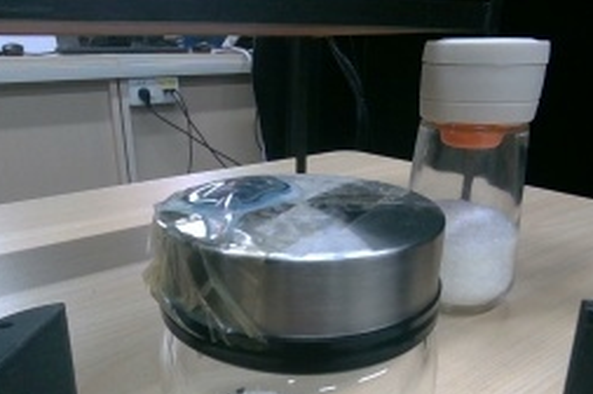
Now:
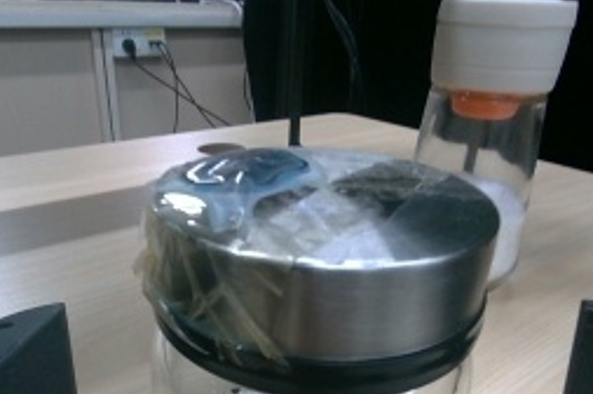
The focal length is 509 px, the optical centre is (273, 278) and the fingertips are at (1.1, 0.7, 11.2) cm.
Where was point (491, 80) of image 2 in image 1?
[474, 113]
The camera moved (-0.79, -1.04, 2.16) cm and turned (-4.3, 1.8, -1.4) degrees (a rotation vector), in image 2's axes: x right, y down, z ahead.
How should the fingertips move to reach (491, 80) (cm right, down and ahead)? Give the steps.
Same point in image 1: (474, 113)
Lens distortion: small
With the camera's turn undone = (474, 113) rotated by (4.3, -1.8, 1.4) degrees = (465, 77)
Shift in x = 465 - 491 = -26 px
Pixels from centre = 465 - 273 = 192 px
Depth = (focal length × move right - pixels from centre × move ahead) / shift = (509 × (-0.79) - 192 × 2.16) / (-26) = (-402.11 - 414.72) / (-26) = -816.83 / (-26) = 31.4 cm
Right of the camera = (x - centre x) × depth / focal length = (491 - 273) × 31.4 / 509 = 13.4 cm
Down from the camera = (y - centre y) × depth / focal length = (80 - 278) × 31.4 / 509 = -12.2 cm
Offset = (right, down, depth) - fingertips = (13.4, -12.2, 31.4) - (1.1, 0.7, 11.2) = (12.3, -12.9, 20.2) cm
Between the fingers? no
